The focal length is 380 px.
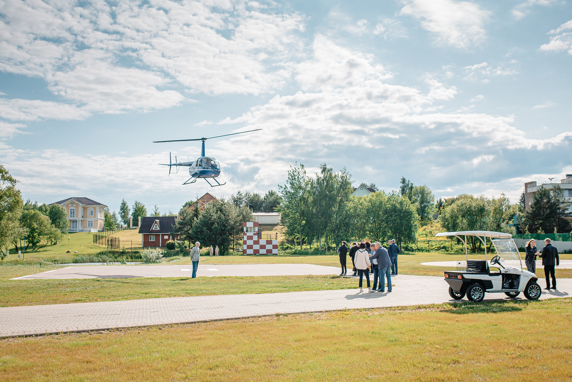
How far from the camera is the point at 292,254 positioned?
155 ft

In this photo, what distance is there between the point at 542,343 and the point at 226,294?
895 centimetres

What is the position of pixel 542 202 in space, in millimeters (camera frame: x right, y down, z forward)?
(33802, 1449, 49750)

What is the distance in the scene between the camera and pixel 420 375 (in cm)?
494

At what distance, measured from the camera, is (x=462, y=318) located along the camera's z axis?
8422 mm

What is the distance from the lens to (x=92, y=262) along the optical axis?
3516 cm

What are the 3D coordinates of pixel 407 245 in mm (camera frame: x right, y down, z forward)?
(16357, 7353, 51031)

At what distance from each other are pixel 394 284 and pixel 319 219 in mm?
36407

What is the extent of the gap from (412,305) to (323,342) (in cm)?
481

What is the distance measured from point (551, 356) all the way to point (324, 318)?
434 centimetres

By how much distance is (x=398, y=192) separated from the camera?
53.9 meters

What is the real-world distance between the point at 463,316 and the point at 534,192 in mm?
52850

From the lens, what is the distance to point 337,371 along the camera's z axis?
5129 mm

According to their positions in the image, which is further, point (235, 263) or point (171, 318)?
point (235, 263)

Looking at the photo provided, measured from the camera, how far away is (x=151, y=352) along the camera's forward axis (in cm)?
604

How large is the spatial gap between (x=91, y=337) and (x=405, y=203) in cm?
4824

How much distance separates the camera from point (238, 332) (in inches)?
294

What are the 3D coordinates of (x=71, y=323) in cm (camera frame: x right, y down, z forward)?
(-473, 292, 833)

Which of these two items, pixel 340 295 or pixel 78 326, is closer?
pixel 78 326

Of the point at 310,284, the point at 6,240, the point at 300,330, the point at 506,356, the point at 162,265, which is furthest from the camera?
the point at 6,240

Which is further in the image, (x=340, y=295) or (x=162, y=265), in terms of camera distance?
(x=162, y=265)

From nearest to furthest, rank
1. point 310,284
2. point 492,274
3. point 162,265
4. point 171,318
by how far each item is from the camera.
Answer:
point 171,318
point 492,274
point 310,284
point 162,265

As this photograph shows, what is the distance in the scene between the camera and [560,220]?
4997 cm
